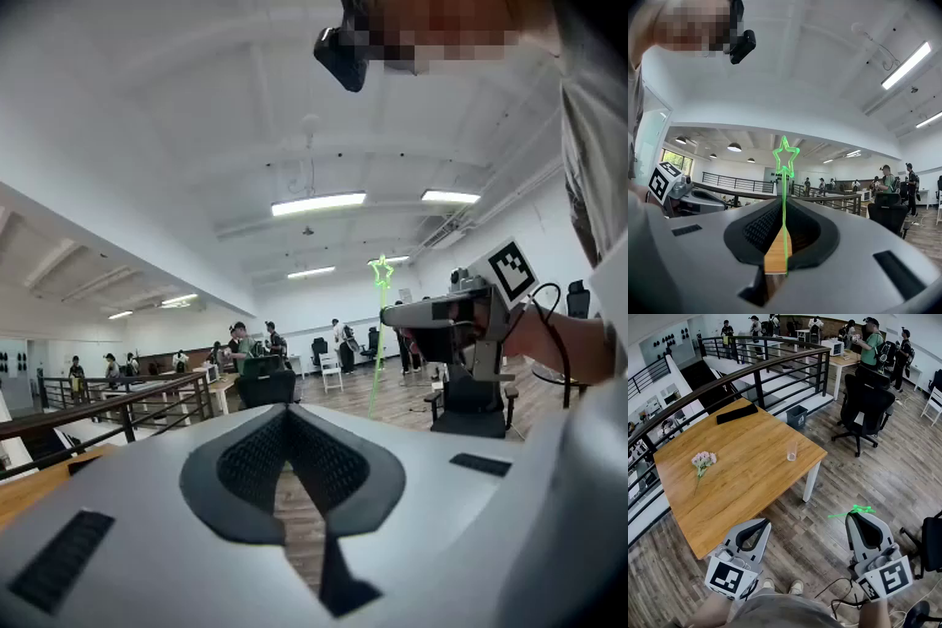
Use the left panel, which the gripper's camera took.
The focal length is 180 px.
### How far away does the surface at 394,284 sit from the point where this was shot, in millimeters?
That's 6086 millimeters.

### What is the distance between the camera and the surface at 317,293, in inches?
It's 226.3 inches away.

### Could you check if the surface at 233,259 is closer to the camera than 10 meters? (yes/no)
yes

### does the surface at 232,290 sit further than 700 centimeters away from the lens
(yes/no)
no

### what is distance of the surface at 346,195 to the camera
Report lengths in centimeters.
Around 208.0 centimeters.

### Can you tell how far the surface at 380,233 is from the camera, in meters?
Close to 4.464 meters.

